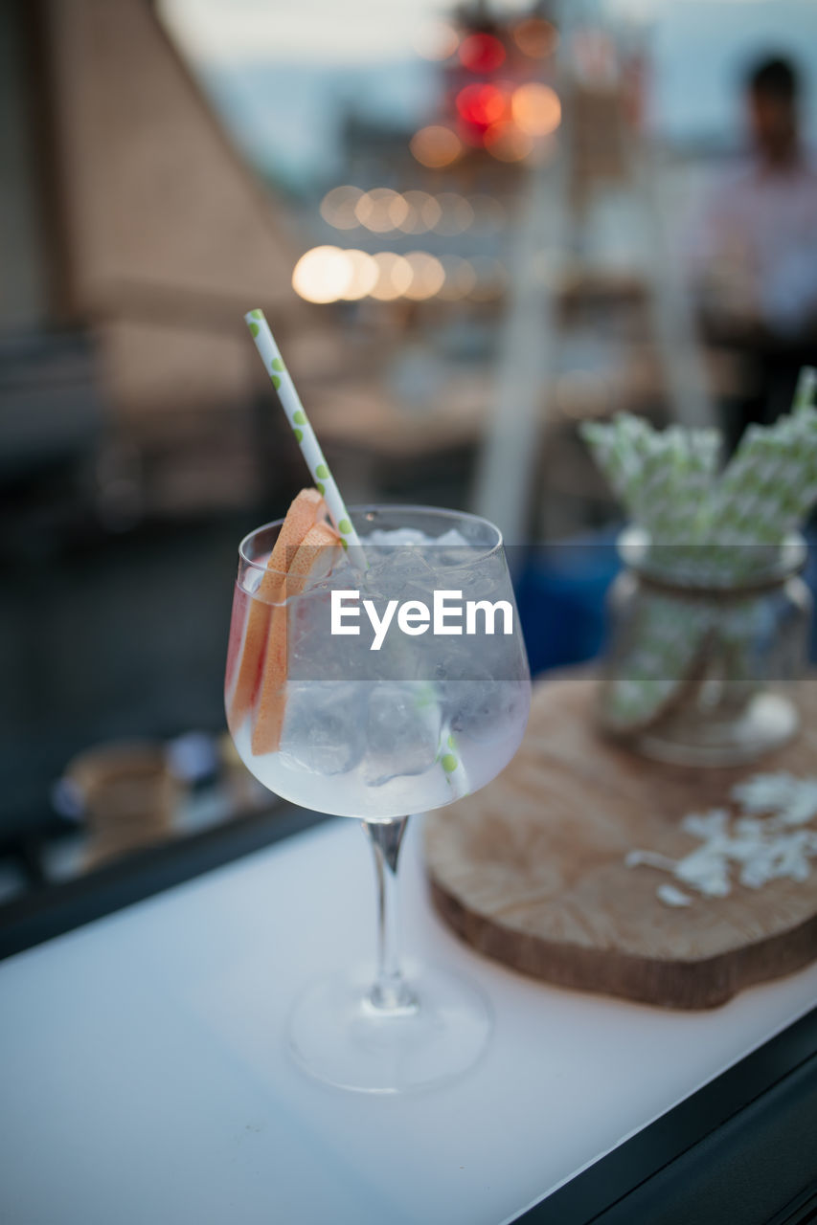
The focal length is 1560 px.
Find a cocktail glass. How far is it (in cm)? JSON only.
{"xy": [387, 761], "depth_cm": 51.5}
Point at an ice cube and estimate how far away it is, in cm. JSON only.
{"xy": [400, 731], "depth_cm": 51.2}
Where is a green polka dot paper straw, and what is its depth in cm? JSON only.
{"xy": [332, 499], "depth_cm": 53.7}
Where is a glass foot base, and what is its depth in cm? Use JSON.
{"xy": [388, 1036], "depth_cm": 57.9}
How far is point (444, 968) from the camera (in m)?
0.61
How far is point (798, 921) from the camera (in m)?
0.60
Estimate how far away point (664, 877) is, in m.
0.64
